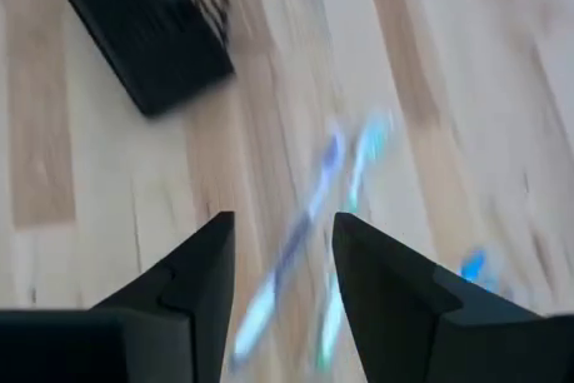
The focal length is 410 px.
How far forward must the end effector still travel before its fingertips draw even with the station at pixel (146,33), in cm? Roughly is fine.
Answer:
24 cm
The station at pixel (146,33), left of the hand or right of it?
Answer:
left
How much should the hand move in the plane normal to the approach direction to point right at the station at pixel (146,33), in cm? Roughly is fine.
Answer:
9 cm to the left; 4 cm up
